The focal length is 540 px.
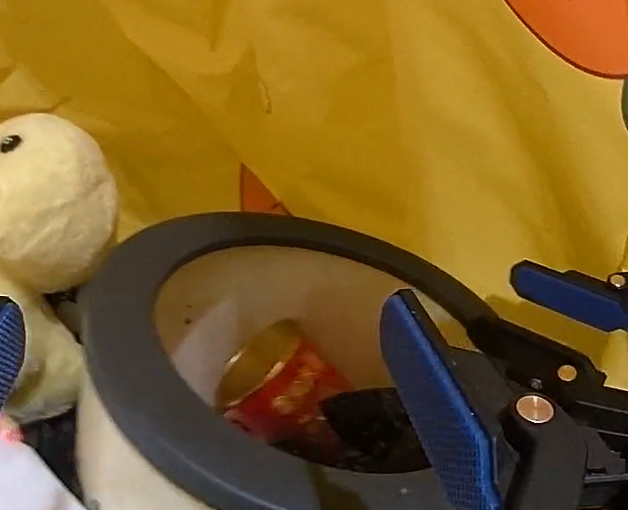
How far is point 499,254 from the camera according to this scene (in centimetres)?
30.5

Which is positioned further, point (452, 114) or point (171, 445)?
point (452, 114)

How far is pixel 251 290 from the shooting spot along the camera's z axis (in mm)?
324

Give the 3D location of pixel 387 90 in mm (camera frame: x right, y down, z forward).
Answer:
(44, -90, 289)

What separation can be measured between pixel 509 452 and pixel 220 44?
371mm

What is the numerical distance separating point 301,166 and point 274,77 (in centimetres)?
6.2

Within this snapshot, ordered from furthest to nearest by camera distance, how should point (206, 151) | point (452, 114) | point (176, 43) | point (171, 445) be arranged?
point (206, 151)
point (176, 43)
point (452, 114)
point (171, 445)

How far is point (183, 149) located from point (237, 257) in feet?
0.715

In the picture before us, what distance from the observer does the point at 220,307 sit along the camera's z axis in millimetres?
313

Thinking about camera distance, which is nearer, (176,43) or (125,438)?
(125,438)

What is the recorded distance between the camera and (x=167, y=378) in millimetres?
184

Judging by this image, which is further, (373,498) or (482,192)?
(482,192)

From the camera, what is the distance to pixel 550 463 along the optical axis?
0.073 metres

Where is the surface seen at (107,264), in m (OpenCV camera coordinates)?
(-0.091, 0.006, 0.225)

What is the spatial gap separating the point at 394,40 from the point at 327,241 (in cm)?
12.6

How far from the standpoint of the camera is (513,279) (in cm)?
22.5

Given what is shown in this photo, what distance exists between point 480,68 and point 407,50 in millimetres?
42

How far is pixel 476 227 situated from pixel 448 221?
0.058 feet

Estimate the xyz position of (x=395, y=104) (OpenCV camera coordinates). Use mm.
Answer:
(47, -83, 292)

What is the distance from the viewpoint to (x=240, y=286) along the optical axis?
316mm

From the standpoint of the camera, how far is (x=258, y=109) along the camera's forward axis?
387 millimetres

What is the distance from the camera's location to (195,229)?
0.284 m

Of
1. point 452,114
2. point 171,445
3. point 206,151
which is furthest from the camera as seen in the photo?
point 206,151
